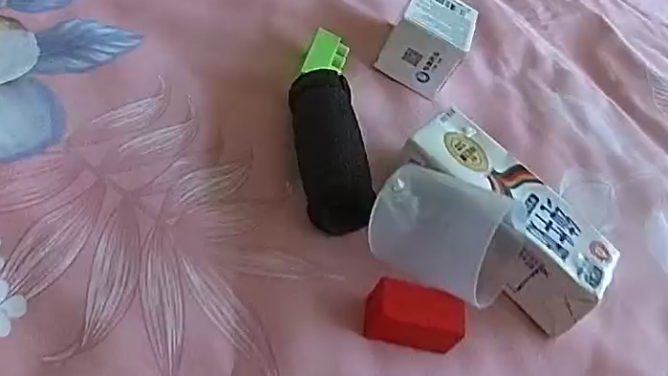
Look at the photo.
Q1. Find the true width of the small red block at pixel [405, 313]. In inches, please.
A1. 1.0 inches

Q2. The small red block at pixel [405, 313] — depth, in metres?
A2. 0.237 metres

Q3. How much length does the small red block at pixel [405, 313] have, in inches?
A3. 1.7 inches

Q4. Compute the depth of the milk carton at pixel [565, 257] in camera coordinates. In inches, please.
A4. 9.9 inches

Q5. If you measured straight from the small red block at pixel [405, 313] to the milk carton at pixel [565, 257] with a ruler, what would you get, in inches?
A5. 3.3 inches

